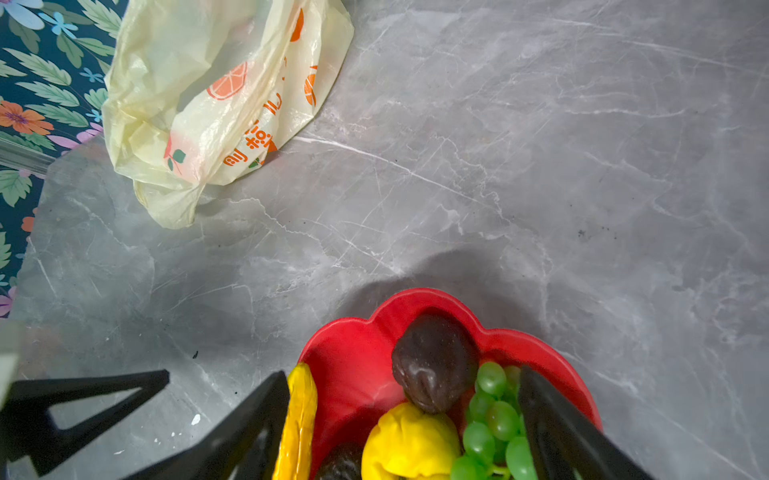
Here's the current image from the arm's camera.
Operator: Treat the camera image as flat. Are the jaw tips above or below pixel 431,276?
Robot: below
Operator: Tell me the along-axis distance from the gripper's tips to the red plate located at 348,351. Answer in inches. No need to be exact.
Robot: 4
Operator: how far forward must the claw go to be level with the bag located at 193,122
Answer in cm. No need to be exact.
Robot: 23
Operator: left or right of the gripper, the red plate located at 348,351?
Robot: left
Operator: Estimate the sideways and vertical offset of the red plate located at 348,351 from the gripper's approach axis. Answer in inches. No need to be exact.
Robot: 2 to the left and 4 down
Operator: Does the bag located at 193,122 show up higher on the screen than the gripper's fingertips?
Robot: yes
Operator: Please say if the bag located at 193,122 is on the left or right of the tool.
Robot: left
